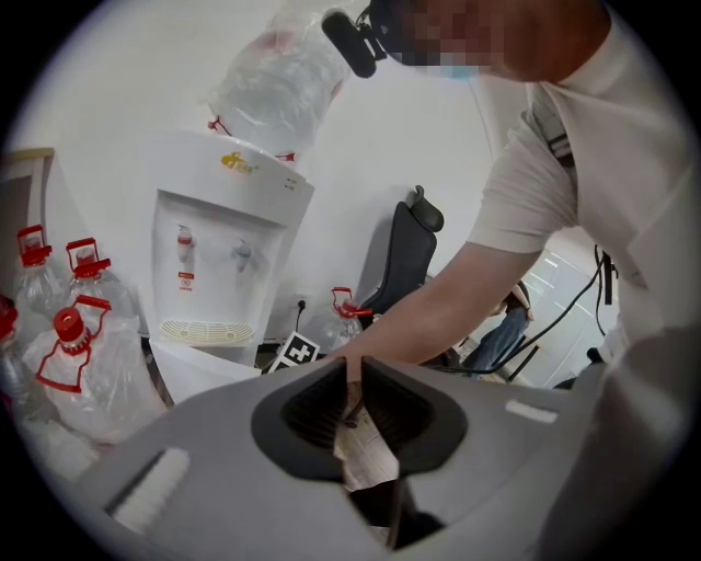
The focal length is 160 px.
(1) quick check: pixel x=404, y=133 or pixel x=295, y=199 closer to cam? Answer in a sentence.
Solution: It's pixel x=295, y=199.
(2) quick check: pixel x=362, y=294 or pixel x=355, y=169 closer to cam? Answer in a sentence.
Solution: It's pixel x=355, y=169.
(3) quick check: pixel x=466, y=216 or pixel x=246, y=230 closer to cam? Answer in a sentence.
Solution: It's pixel x=246, y=230.
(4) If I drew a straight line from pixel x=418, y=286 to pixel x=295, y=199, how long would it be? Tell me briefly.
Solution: 90.7 cm or so.
